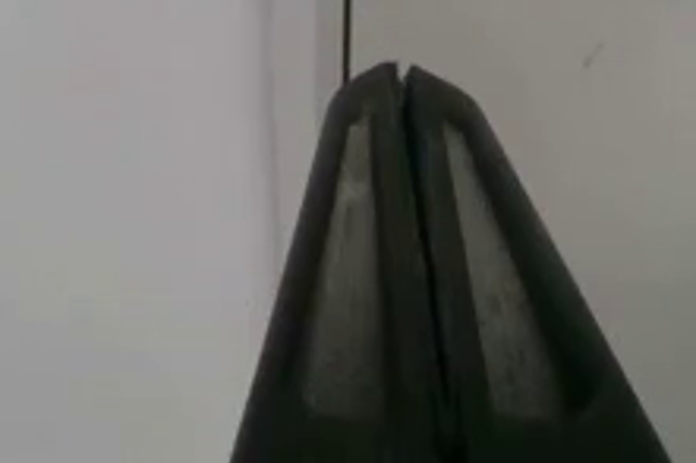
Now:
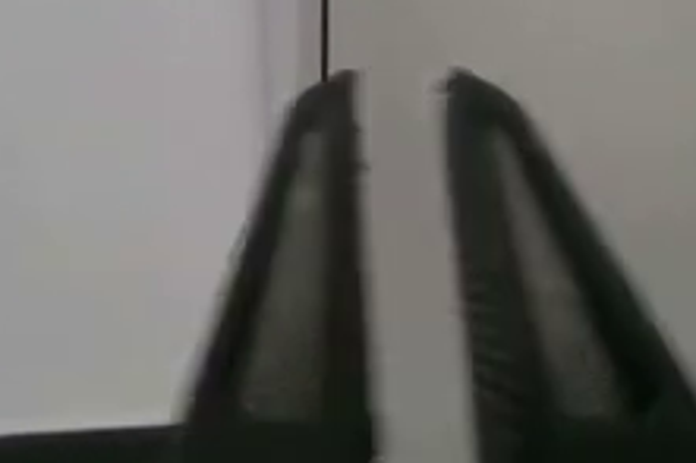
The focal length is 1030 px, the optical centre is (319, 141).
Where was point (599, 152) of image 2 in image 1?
[633, 310]
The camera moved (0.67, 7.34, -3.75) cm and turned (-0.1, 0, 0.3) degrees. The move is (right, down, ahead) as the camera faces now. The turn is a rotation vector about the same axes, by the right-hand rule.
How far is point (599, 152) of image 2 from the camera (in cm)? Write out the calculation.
Same point in image 1: (633, 310)
Lens distortion: small
Without the rotation = (633, 310) rotated by (0.1, 0, -0.3) degrees = (634, 307)
Shift in y = 307 - 152 = 155 px
Pixels from centre = 307 - 141 = 166 px
Depth = (focal length * move down - pixels from centre * move ahead) / shift = (1030 * 7.34 - 166 * (-3.75)) / 155 = (7560.2 - (-622.5)) / 155 = 8182.7 / 155 = 52.8 cm
